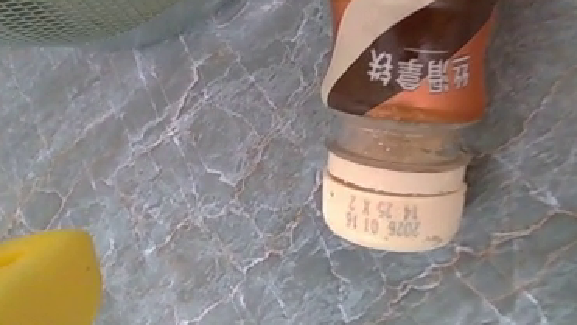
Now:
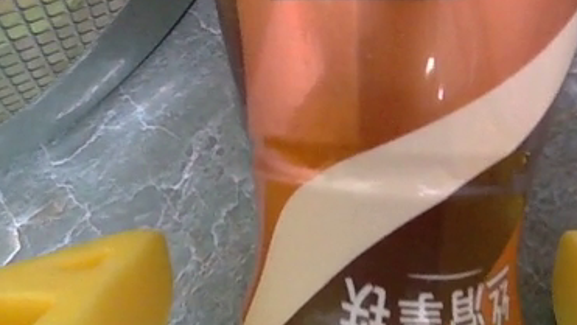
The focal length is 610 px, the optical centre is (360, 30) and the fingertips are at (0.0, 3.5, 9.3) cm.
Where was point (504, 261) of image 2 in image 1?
[466, 52]
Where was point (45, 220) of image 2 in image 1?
[213, 61]
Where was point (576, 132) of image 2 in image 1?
[546, 2]
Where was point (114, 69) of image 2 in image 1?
out of view
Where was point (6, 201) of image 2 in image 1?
[190, 50]
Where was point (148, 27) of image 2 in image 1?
out of view
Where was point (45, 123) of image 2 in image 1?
out of view
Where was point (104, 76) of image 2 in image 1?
out of view
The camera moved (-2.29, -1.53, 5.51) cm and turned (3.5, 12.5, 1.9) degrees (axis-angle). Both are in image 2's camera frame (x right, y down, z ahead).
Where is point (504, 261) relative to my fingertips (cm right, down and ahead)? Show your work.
Match in image 1: (466, 52)
Lens distortion: small
With the camera's turn undone = (466, 52) rotated by (-3.5, -12.5, -1.9) degrees = (333, 88)
Shift in y = 88 − 261 = -173 px
Pixels from centre = 88 − 30 = 58 px
Depth = (focal length × move down − pixels from centre × move ahead) / shift = (610 × (-1.53) − 58 × 5.51) / (-173) = (-933.3 − 319.58) / (-173) = -1252.88 / (-173) = 7.2 cm
Right of the camera = (x − centre x) × depth / focal length = (504 − 360) × 7.2 / 610 = 1.7 cm
Down from the camera = (y − centre y) × depth / focal length = (261 − 30) × 7.2 / 610 = 2.7 cm
Offset = (right, down, depth) − fingertips = (1.7, 2.7, 7.2) − (0.0, 3.5, 9.3) = (1.7, -0.8, -2.1) cm
Between the fingers? maybe
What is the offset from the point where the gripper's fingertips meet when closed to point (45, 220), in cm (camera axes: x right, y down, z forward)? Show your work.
Match in image 1: (213, 61)
Lens distortion: small
With the camera's turn undone = (213, 61) rotated by (-3.5, -12.5, -1.9) degrees = (62, 110)
Shift in y = 110 − 220 = -110 px
Pixels from centre = 110 − 30 = 80 px
Depth = (focal length × move down − pixels from centre × move ahead) / shift = (610 × (-1.53) − 80 × 5.51) / (-110) = (-933.3 − 440.8) / (-110) = -1374.1 / (-110) = 12.5 cm
Right of the camera = (x − centre x) × depth / focal length = (45 − 360) × 12.5 / 610 = -6.5 cm
Down from the camera = (y − centre y) × depth / focal length = (220 − 30) × 12.5 / 610 = 3.9 cm
Offset = (right, down, depth) − fingertips = (-6.5, 3.9, 12.5) − (0.0, 3.5, 9.3) = (-6.5, 0.4, 3.2) cm
Between the fingers? no
